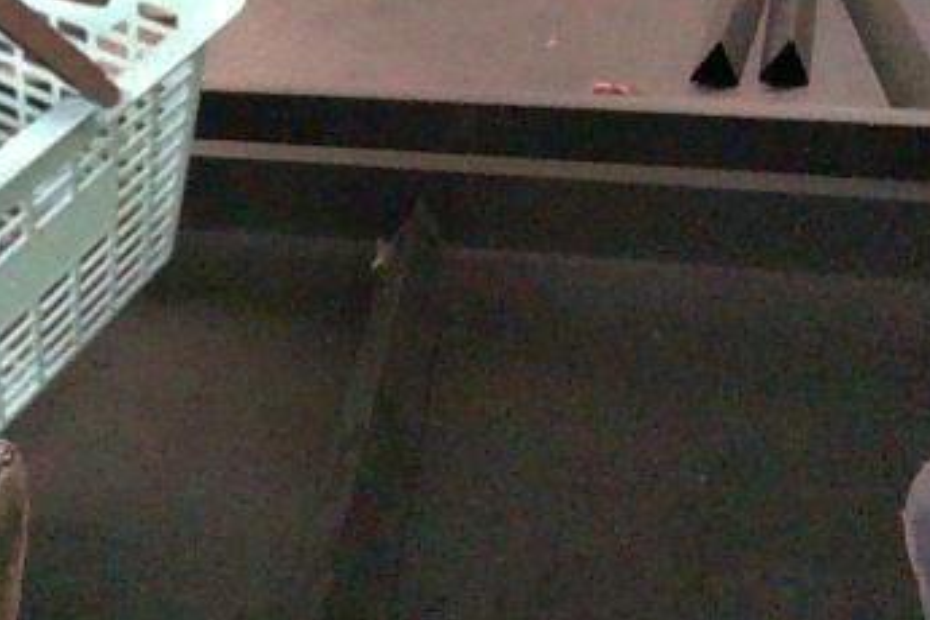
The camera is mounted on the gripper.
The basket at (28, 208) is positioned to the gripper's left.
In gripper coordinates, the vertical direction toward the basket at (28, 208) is down.
